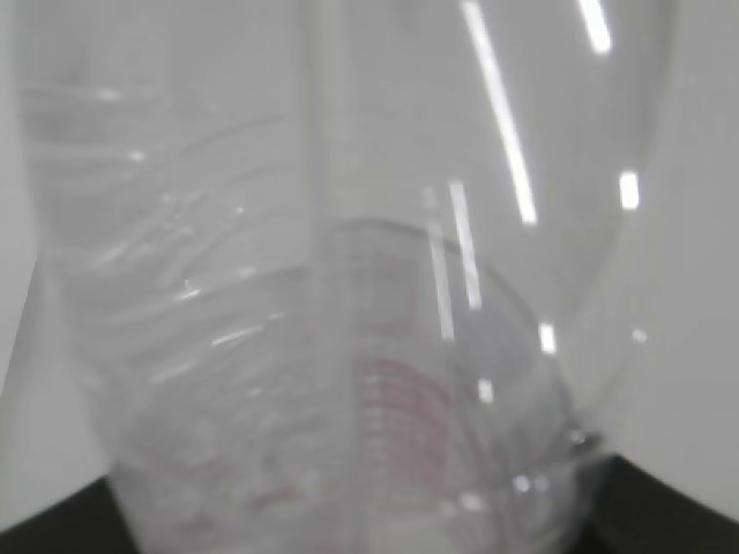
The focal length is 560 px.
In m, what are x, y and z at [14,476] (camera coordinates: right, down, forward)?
(-0.258, 0.159, 0.412)

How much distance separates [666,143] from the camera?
41.9 centimetres

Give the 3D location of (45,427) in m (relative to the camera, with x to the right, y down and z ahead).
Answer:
(-0.244, 0.128, 0.427)

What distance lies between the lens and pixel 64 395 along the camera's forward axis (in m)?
0.439

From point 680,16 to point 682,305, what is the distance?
0.765ft

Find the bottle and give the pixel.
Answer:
[289,290]

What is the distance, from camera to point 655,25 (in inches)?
17.83

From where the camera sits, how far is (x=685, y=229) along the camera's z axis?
0.396 metres

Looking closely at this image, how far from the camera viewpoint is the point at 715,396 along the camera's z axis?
0.362m

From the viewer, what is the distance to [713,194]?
0.402 meters

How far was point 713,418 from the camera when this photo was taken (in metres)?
0.358

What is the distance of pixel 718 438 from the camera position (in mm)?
354
